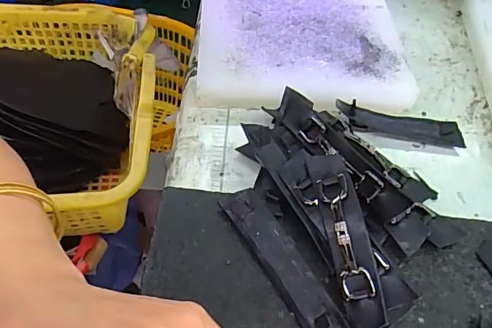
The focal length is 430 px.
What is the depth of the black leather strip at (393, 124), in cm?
37.3
